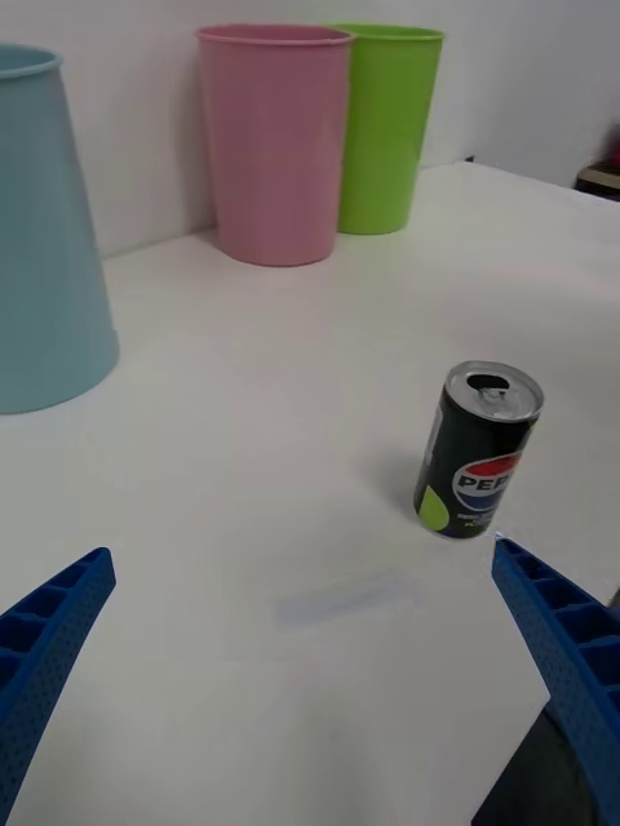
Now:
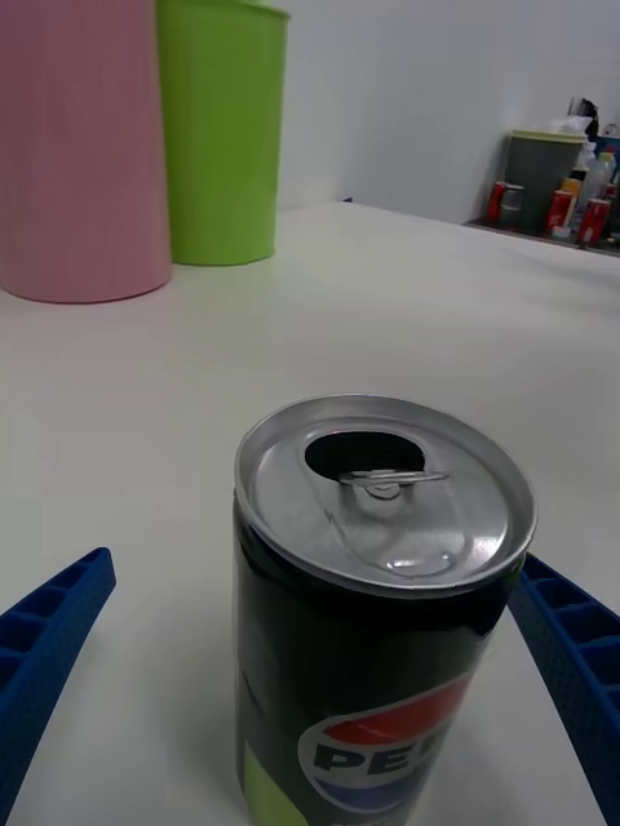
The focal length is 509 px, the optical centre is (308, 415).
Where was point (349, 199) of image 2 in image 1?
[471, 158]
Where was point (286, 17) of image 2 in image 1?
[441, 39]
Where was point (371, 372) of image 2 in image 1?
[482, 330]
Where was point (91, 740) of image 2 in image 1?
[353, 491]
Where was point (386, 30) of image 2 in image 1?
out of view
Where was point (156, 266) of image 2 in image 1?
[329, 239]
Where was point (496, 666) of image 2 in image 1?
[534, 489]
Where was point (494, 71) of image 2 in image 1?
out of view
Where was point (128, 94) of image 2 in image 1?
[329, 124]
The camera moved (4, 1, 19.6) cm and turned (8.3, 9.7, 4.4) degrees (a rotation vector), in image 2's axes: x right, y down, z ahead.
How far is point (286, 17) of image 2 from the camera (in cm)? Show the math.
Match in image 1: (441, 39)
Lens distortion: small
With the camera's turn undone = (441, 39) rotated by (-8.3, -9.7, -4.4) degrees = (321, 145)
Shift in y = 145 - 17 = 128 px
Pixels from centre = 145 - 415 = -270 px
Depth = (focal length × move down - pixels from centre × move ahead) / shift = (509 × 1 - (-270) × 19.6) / 128 = (509 - (-5292)) / 128 = 5801 / 128 = 45.3 cm
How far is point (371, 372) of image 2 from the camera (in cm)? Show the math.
Match in image 1: (482, 330)
Lens distortion: small
With the camera's turn undone = (482, 330) rotated by (-8.3, -9.7, -4.4) degrees = (385, 397)
Shift in y = 397 - 372 = 25 px
Pixels from centre = 397 - 415 = -18 px
Depth = (focal length × move down - pixels from centre × move ahead) / shift = (509 × 1 - (-18) × 19.6) / 25 = (509 - (-352.8)) / 25 = 861.8 / 25 = 34.5 cm
